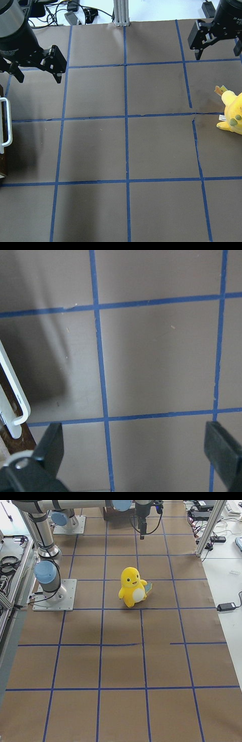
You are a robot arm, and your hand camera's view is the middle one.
What's the hand-relative offset to the handle at (6, 366)?
Answer: Left: 164 mm, up: 10 mm and forward: 161 mm
